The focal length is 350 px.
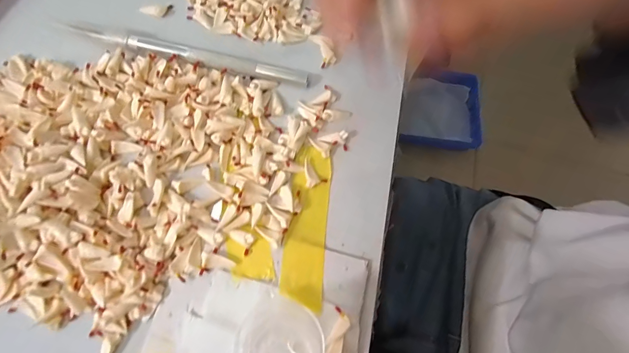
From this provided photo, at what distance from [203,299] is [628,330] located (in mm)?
216

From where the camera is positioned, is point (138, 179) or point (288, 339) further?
point (138, 179)

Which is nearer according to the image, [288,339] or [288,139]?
[288,339]

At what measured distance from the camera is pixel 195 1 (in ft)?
0.689

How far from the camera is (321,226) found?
0.585 feet

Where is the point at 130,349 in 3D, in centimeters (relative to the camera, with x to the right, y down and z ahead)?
(-8.0, 7.5, 15.1)

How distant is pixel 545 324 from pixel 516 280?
63 mm

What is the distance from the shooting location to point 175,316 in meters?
0.155

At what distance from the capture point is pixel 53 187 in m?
0.159

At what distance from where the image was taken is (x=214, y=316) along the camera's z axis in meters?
0.156

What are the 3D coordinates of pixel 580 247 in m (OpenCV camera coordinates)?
(0.174, 0.046, 0.242)

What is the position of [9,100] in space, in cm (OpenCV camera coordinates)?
(-15.7, -3.9, 17.4)

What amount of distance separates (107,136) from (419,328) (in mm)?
291

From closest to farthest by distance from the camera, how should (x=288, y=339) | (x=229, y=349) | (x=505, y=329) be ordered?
(x=288, y=339) → (x=229, y=349) → (x=505, y=329)

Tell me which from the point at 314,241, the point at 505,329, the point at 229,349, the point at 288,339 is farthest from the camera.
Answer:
the point at 505,329

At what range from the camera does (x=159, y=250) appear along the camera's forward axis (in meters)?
0.159

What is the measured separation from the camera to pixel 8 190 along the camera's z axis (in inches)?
6.11

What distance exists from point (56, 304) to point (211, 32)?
0.528 feet

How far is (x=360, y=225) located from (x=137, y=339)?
0.377ft

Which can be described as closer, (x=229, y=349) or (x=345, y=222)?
(x=229, y=349)

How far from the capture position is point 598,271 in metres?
0.238

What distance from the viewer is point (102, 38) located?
0.190 metres
